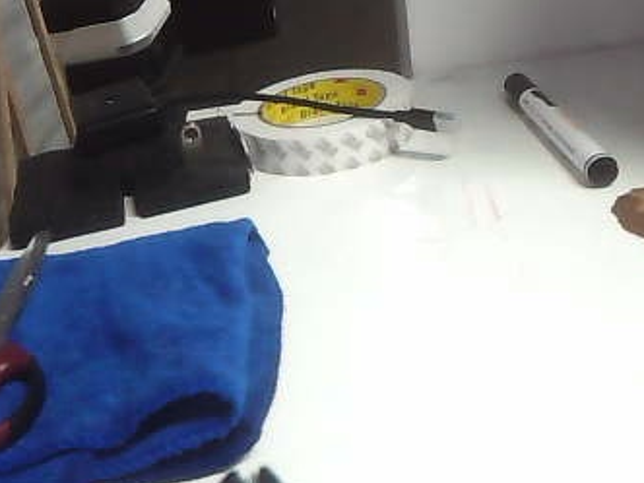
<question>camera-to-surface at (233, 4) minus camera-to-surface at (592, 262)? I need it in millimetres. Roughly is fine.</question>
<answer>From the viewpoint, the surface at (233, 4) is farther than the surface at (592, 262) by approximately 3098mm.</answer>
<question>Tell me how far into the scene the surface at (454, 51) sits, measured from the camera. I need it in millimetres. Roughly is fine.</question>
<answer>The depth at the surface at (454, 51) is 670mm.</answer>
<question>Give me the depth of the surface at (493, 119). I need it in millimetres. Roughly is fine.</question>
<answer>Measured from the camera, the surface at (493, 119) is 576mm away.</answer>
